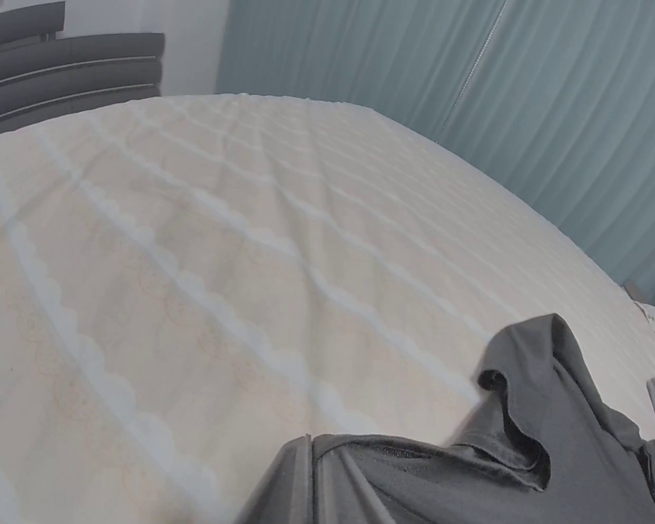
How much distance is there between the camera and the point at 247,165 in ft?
1.035

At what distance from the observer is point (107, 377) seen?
4.03 inches

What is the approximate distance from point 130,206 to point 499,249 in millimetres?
503

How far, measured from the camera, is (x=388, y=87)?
137.1 centimetres

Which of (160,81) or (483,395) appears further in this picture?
(160,81)

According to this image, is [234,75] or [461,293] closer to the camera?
[461,293]

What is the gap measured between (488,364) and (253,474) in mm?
185

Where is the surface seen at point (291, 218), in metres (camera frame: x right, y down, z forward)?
(-0.033, -0.041, 0.256)

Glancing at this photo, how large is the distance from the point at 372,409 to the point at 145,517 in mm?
128

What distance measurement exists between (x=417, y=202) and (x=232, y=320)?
1.150 ft

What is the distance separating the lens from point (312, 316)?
17.9 centimetres

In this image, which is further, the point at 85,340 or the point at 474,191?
the point at 474,191

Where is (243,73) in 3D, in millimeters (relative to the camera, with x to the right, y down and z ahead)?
(-573, -1372, 1740)

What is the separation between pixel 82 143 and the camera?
25.4 cm

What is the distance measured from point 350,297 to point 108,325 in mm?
163

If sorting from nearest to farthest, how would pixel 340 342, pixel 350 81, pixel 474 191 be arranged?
pixel 340 342 < pixel 474 191 < pixel 350 81

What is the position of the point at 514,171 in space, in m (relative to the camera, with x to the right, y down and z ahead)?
(0.947, -0.487, 1.237)

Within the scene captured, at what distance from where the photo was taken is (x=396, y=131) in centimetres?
90.8

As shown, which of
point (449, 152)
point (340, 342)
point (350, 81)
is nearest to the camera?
point (340, 342)

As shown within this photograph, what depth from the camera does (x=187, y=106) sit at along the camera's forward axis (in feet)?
1.443

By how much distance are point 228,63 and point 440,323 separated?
91.43 inches

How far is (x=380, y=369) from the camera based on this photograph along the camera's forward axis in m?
0.166

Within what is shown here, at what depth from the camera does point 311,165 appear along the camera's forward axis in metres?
0.377
